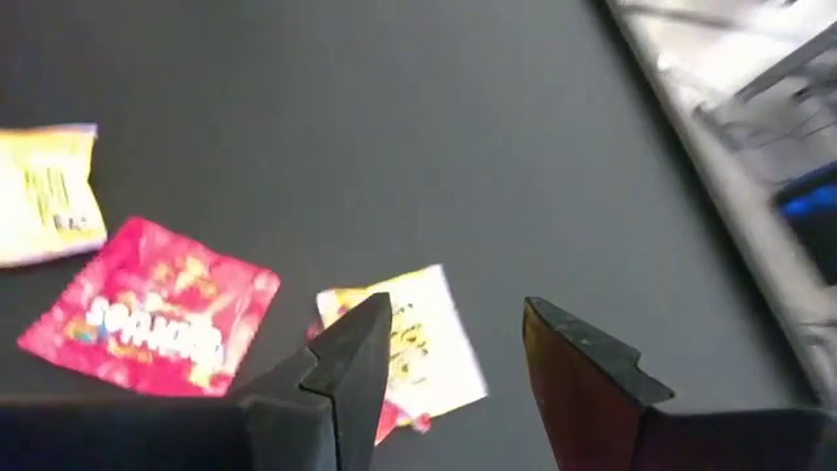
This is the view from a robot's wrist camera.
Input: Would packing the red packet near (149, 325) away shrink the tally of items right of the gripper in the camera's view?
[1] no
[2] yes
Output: 1
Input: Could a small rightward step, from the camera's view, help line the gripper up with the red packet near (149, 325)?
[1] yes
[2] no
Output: 2
